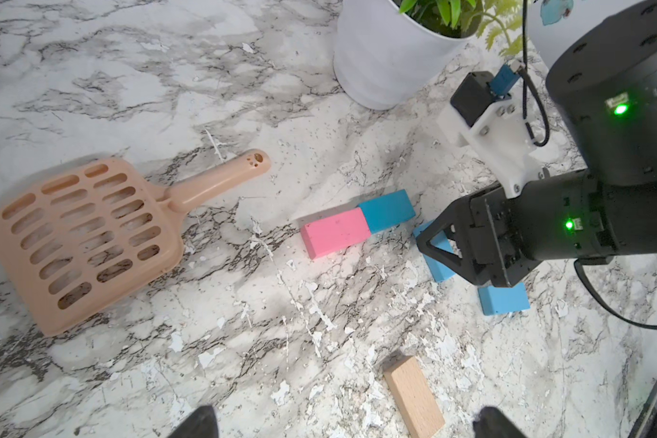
Sideways distance, fingertips to the tan slotted scoop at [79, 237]? 17.2 centimetres left
Estimate the gripper-frame move that brings the fingertips to the white flower pot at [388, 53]. 4.0 centimetres right, 9.5 centimetres up, 26.5 centimetres forward
Quick one: is the tan block leftward of the tool tip? Write 1 for yes and 0 for no. 0
Determine if the end effector, advanced 20 centimetres along its pointing direction, would still be short of the tan block. Write 1 for yes and 0 for no. 0
What distance along the pointing axis separates the jaws from the tan slotted scoop? 12.3 centimetres
